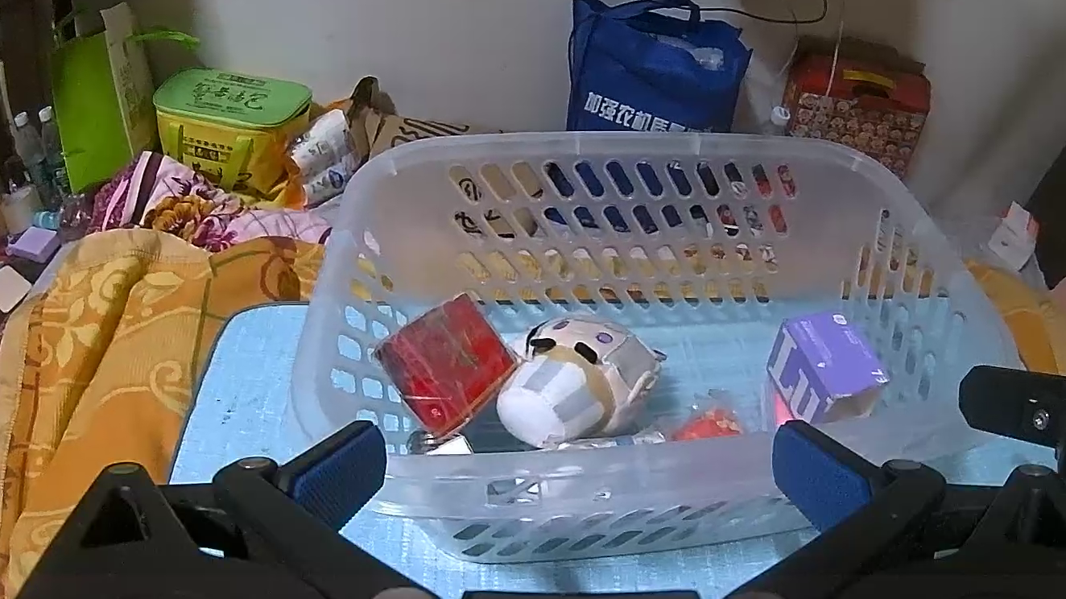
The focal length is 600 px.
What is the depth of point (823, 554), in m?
0.068
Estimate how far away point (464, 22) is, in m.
0.882
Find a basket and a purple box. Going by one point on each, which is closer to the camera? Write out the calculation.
Basket: pixel (696, 239), depth ~ 34.4 cm
Purple box: pixel (826, 373), depth ~ 26.1 cm
Depths: 26.1 < 34.4
Answer: purple box
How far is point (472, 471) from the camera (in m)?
0.166
